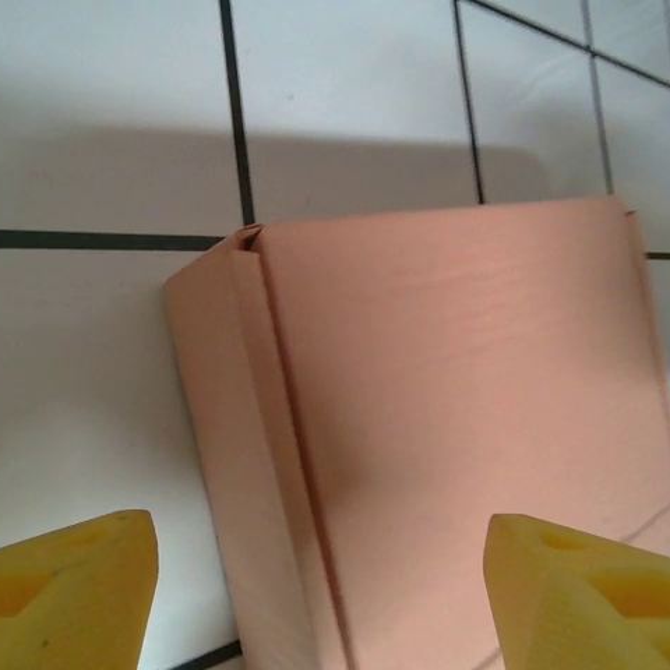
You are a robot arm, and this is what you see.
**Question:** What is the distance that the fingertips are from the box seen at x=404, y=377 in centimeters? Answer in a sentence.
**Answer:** Distance is 3.8 centimetres.

